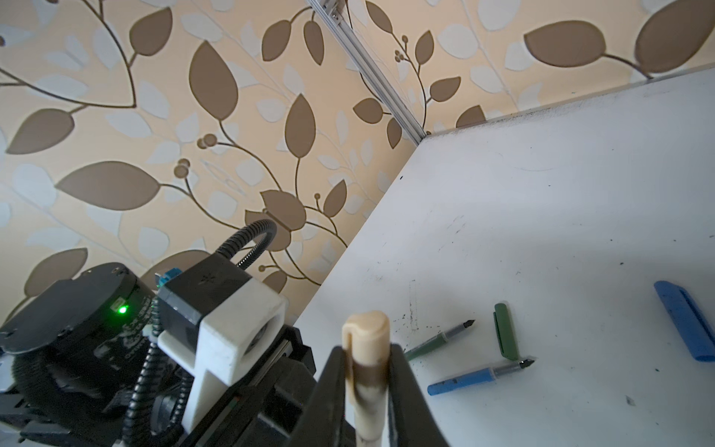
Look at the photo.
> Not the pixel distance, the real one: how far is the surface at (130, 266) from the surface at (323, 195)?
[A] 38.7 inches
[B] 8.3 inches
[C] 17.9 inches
C
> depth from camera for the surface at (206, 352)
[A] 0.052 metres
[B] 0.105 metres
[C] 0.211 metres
B
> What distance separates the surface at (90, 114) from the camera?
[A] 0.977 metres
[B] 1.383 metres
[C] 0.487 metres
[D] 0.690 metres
C
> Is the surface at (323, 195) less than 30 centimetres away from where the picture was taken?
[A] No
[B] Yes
A
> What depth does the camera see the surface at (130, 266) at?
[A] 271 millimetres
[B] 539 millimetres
B
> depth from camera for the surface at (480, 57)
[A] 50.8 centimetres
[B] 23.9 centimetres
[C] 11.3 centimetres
A
